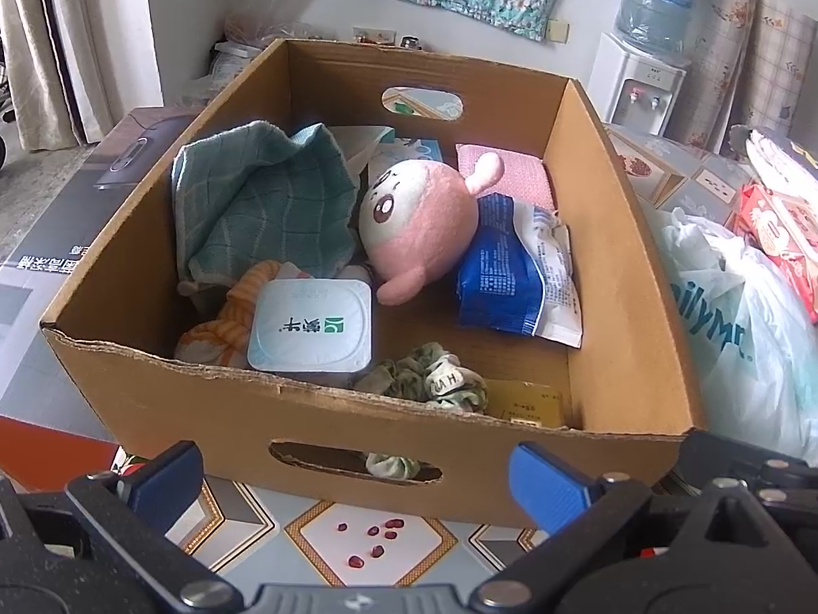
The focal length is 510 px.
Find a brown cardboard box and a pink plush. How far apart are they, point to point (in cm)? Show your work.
Brown cardboard box: pixel (113, 326), depth ≈ 23.9 cm
Pink plush: pixel (421, 214), depth ≈ 32.2 cm
Difference across the image ≈ 18.3 cm
Depth difference = 32.2 − 23.9 = 8.3 cm
Total distance = √(difference across the image² + depth difference²) = √(18.3² + 8.3²) = 20.1 cm
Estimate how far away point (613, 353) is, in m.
0.260
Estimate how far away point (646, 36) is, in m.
1.290
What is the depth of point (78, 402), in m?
0.357
